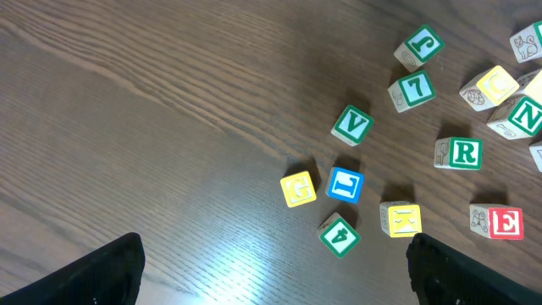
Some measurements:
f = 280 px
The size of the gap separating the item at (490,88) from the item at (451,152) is 1.4 inches.
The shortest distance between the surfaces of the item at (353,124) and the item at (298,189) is 1.9 inches.
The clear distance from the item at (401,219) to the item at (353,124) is 2.5 inches.
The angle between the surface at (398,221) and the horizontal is 1°.
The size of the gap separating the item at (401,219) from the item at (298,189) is 2.6 inches.
